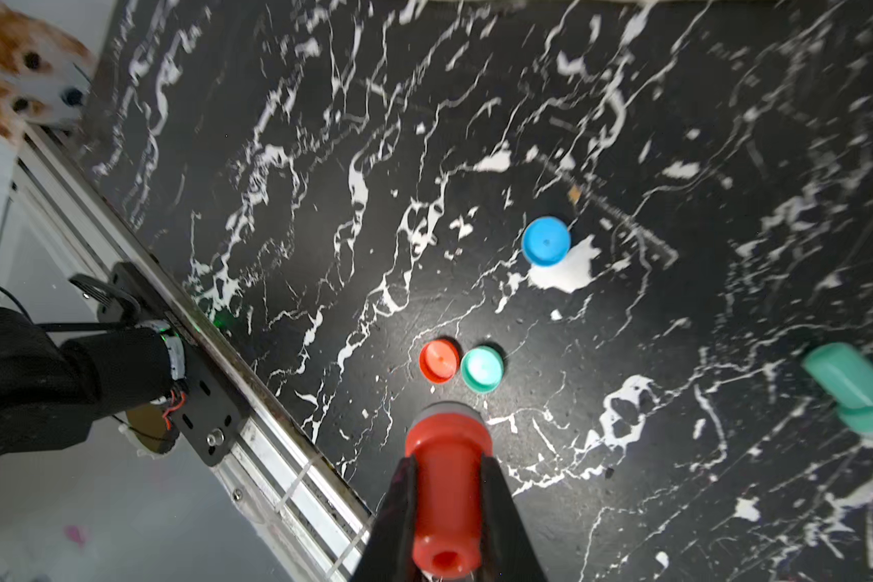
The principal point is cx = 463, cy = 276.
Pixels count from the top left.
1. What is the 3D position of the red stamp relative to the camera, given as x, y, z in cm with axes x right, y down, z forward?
(-0.2, 4.0, 8.7)
